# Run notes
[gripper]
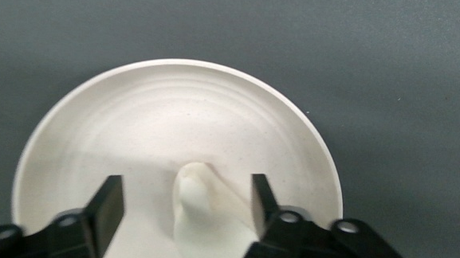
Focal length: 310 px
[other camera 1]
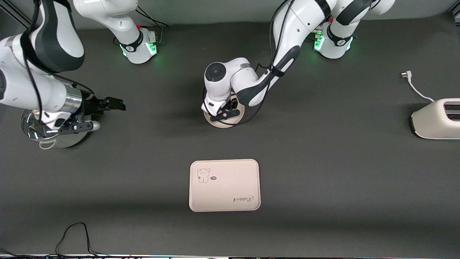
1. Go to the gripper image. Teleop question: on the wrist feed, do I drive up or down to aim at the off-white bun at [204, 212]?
down
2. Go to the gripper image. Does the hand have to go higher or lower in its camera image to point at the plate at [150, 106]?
up
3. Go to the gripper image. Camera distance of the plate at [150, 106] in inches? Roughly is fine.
8 inches
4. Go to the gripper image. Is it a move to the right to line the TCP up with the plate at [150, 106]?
no
